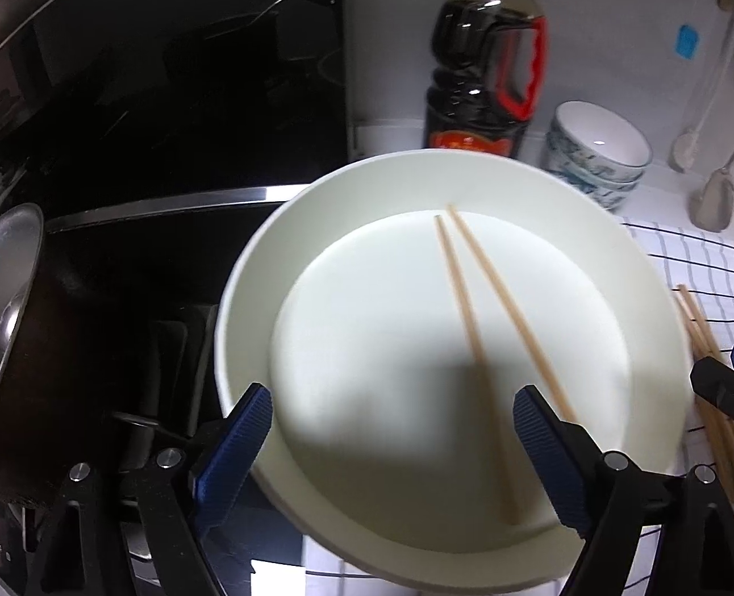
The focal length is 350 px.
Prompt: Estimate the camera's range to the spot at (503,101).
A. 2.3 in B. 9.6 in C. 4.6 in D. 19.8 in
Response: B

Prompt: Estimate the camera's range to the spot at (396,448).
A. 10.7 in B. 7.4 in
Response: B

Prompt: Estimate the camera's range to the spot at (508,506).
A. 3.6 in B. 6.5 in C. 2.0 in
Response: B

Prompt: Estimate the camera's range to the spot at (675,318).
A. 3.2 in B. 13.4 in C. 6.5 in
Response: C

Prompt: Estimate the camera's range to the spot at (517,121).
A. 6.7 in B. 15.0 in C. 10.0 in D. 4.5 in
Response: C

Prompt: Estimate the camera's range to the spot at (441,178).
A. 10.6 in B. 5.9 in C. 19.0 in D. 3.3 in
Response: A

